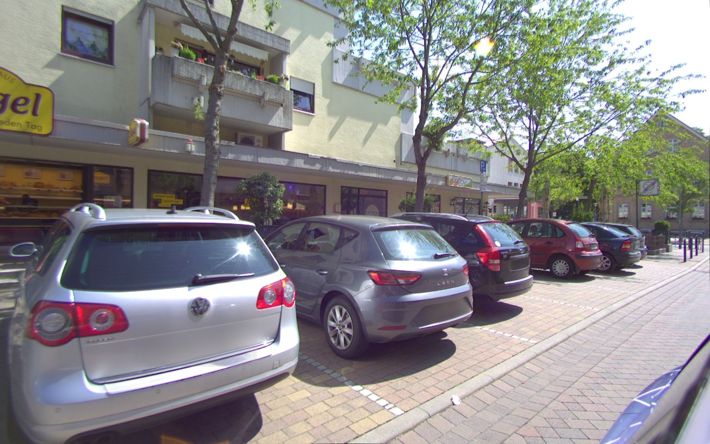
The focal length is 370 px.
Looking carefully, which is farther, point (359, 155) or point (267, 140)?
point (359, 155)

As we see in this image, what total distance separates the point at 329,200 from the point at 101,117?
821cm

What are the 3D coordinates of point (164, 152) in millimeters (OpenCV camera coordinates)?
(-4996, -1691, 9838)

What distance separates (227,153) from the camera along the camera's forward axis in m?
10.4

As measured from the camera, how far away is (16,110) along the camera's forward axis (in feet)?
24.3

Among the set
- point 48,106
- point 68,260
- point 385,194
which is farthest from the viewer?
point 385,194

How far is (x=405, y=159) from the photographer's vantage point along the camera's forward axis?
1832 centimetres

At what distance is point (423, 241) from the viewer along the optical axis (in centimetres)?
482

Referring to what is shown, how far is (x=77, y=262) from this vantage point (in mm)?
2077

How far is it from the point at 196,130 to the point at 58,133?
4.23 meters

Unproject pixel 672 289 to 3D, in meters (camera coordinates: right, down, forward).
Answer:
(7.35, 1.56, 8.37)

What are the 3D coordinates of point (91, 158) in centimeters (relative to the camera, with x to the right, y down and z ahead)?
(-713, -155, 1010)

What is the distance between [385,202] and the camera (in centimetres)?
1779

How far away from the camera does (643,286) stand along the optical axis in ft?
27.3

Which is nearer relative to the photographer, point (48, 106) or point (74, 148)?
point (48, 106)

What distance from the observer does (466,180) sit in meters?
18.0

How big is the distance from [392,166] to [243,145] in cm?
878

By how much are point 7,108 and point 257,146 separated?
634 cm

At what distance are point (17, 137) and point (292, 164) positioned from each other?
6645 millimetres

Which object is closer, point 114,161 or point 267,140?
point 114,161

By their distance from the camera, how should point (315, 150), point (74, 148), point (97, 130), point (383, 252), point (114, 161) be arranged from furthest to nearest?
point (315, 150) > point (114, 161) > point (74, 148) > point (97, 130) > point (383, 252)

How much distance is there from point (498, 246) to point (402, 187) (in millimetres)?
13014

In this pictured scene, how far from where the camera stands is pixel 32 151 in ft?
30.6
